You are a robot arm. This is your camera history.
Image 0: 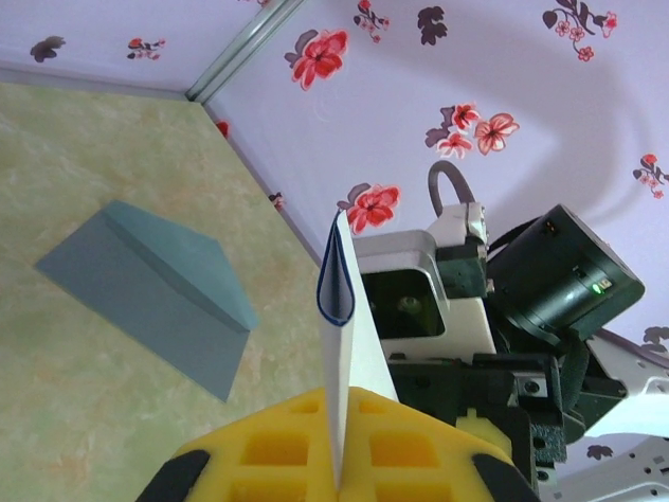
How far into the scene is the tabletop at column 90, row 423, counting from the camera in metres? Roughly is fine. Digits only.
0.32

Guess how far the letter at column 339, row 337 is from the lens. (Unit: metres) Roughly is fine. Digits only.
0.06

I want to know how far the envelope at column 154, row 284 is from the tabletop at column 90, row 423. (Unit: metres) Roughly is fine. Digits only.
0.16

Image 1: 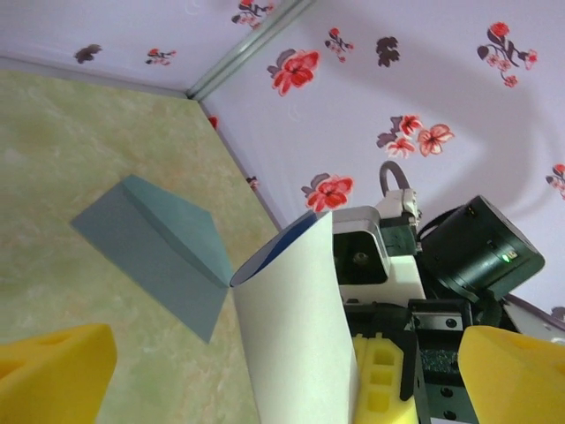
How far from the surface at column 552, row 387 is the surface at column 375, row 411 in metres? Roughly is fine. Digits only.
0.11

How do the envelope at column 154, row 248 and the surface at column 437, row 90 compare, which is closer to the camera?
envelope at column 154, row 248

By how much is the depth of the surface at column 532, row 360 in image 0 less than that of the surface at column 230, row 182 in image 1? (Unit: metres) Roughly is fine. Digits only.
0.54

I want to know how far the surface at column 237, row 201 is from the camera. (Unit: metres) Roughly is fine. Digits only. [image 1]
0.70

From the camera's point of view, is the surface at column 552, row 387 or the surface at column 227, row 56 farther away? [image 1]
surface at column 227, row 56

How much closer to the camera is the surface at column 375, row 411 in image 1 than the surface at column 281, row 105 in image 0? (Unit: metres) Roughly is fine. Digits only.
0.61

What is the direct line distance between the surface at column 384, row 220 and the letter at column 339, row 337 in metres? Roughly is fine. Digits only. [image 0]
0.71

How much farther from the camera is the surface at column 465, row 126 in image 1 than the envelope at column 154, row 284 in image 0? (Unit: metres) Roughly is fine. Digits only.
0.23

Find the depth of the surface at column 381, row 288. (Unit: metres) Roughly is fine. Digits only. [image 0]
0.17

